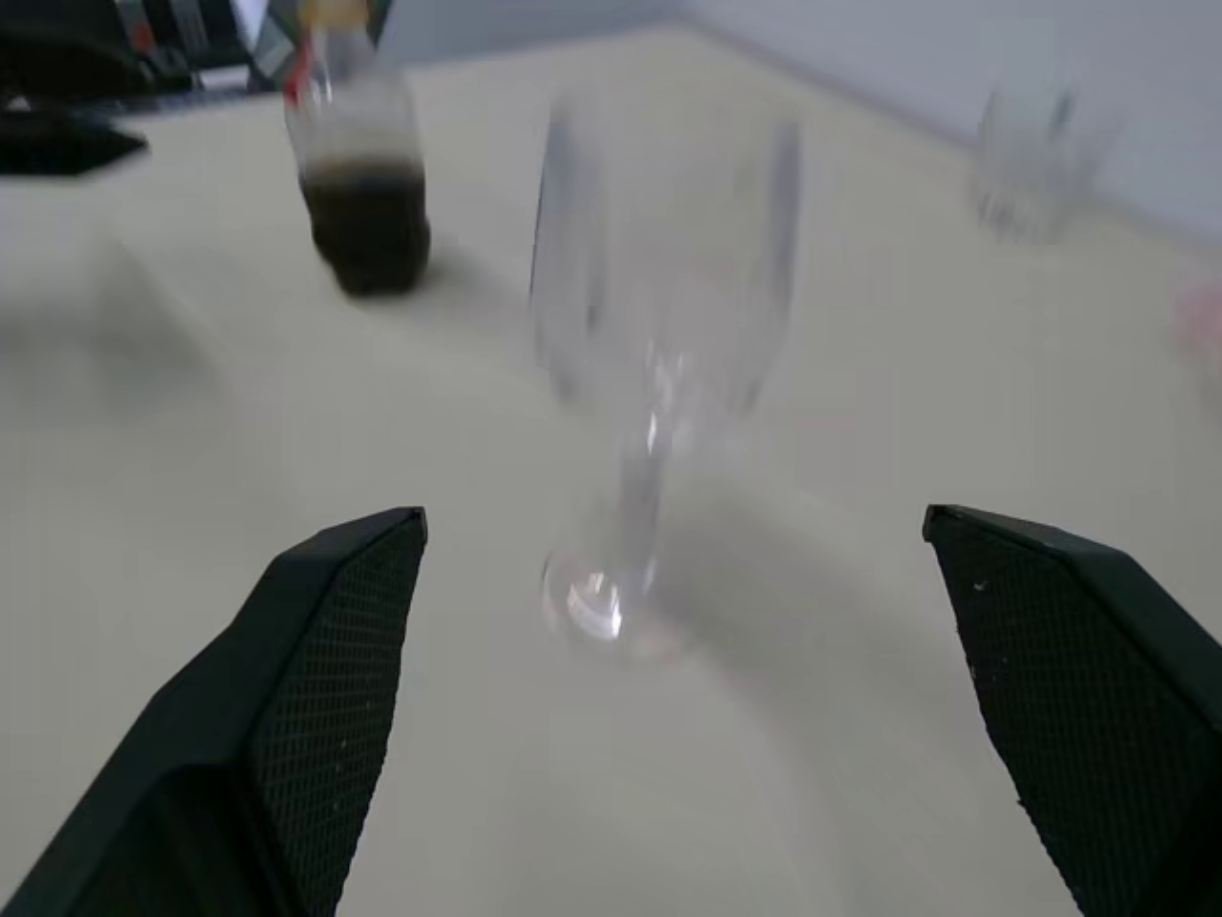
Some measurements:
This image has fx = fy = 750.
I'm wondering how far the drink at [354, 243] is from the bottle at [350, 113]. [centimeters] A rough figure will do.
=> 6
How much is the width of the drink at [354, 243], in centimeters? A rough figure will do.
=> 6
